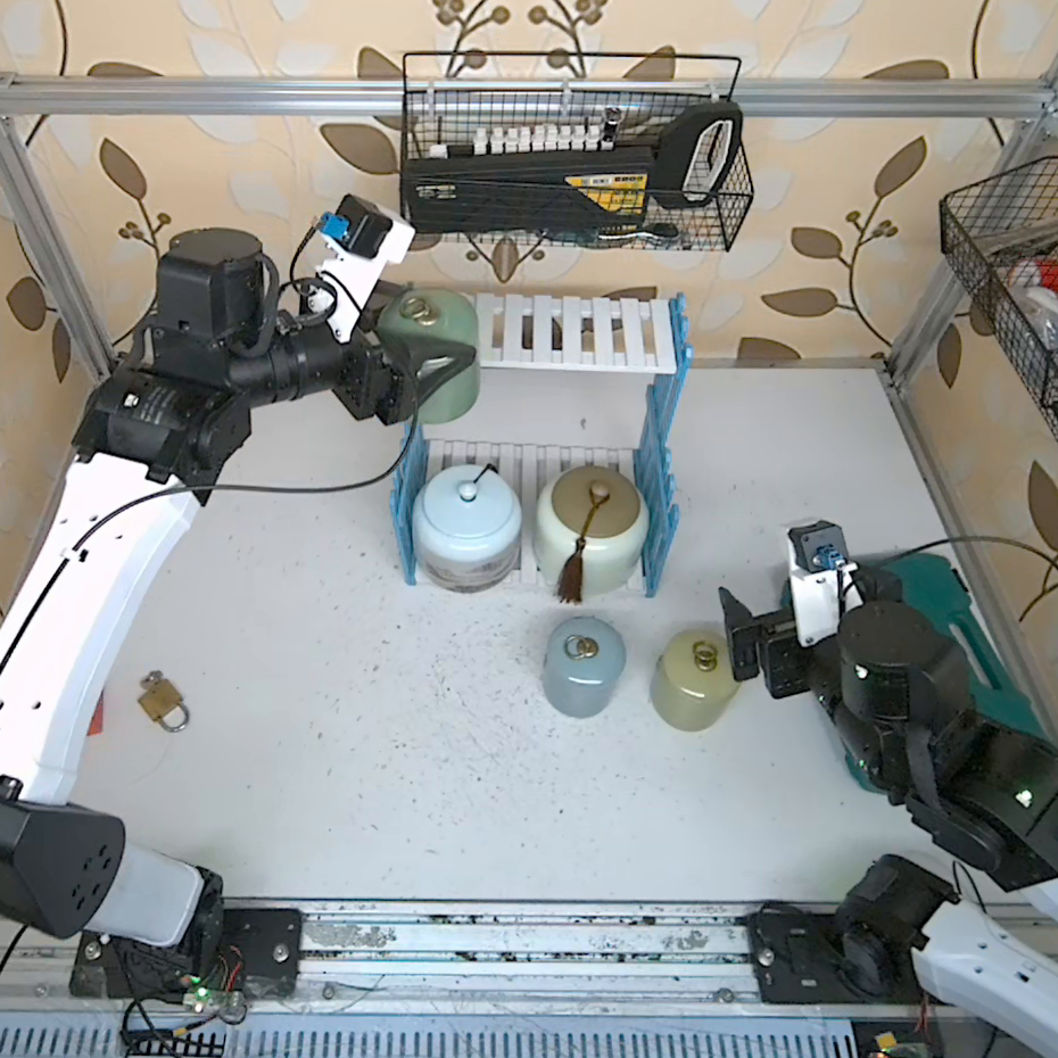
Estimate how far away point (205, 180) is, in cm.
103.4
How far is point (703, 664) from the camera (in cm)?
83.6
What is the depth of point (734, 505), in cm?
108.0
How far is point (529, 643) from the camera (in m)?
0.952
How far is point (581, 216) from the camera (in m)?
0.868
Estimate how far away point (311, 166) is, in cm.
101.9
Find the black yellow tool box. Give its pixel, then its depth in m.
(502, 189), 0.843 m
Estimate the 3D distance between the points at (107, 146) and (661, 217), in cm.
65.6
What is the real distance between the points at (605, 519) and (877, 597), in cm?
30.7
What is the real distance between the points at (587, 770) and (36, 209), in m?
0.926
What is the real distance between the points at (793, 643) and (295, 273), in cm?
45.6
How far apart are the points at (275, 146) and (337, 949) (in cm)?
85.7
